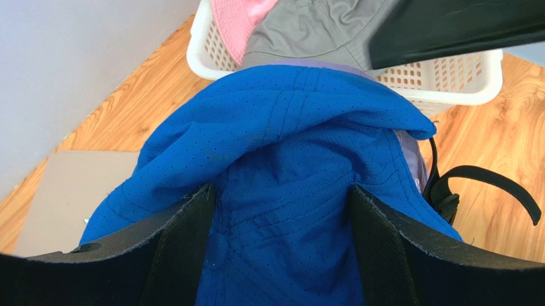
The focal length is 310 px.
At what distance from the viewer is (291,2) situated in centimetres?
43.7

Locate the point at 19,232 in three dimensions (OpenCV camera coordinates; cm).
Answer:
(-31.7, 9.9, 39.8)

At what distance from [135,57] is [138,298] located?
0.482 metres

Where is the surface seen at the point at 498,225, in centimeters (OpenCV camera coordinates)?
(26.7, 8.6, 35.7)

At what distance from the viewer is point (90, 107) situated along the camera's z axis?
1.514 feet

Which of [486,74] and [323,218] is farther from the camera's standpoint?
[486,74]

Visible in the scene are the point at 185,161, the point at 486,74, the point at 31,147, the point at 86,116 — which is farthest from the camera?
the point at 86,116

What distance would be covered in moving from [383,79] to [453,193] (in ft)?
0.604

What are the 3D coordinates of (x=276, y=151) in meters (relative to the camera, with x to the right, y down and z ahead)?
(0.002, -0.001, 0.136)

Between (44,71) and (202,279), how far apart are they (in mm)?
376

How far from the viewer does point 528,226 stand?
0.353 metres

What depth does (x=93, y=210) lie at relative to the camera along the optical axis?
39.7cm

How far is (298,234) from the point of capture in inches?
5.32

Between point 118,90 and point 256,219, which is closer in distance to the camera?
point 256,219

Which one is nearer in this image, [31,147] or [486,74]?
[486,74]

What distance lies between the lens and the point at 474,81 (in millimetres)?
345

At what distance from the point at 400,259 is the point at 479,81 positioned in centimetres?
33.5

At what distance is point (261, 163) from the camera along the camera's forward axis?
14.0 centimetres

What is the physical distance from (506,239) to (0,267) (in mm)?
443

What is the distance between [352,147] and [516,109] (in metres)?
0.421

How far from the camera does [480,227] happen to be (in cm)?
35.7

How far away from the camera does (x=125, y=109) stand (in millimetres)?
465

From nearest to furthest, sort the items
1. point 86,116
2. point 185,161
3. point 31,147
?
point 185,161, point 31,147, point 86,116
